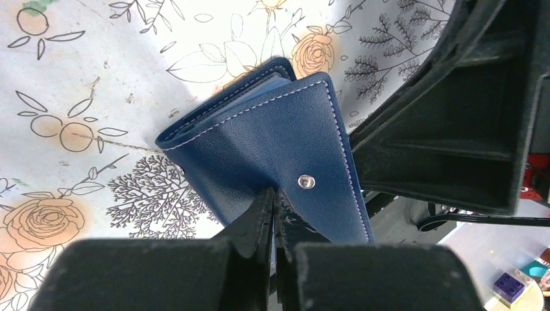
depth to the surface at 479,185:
0.119 metres.
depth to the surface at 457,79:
0.112 metres.
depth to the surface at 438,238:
0.313 metres.
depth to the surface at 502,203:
0.109 metres.
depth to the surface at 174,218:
0.149 metres.
